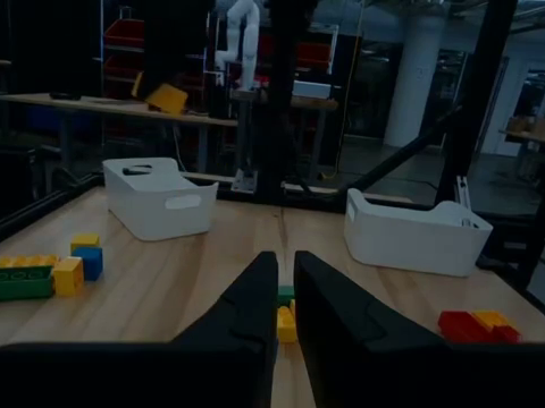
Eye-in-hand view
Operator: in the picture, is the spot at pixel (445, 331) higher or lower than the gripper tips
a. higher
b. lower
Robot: b
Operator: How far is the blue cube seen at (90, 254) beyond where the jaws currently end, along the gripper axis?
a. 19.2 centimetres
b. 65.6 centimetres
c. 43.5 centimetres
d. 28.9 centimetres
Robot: d
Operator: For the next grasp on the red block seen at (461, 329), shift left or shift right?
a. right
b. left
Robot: a
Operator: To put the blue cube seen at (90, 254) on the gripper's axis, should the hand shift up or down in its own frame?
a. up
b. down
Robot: b
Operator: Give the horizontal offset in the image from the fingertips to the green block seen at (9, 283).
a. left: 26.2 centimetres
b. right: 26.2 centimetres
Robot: a
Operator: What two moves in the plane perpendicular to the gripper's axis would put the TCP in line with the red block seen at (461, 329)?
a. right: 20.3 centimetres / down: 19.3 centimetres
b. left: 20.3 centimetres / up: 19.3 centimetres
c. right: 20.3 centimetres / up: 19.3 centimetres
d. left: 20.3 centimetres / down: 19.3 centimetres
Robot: a
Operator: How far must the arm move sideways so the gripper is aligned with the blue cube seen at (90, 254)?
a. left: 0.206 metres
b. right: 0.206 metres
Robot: a
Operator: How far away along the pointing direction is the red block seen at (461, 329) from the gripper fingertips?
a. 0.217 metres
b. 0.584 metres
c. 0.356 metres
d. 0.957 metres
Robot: a
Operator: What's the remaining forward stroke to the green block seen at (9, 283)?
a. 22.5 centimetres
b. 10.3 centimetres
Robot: a
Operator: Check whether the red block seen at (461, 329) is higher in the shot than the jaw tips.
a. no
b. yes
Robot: a
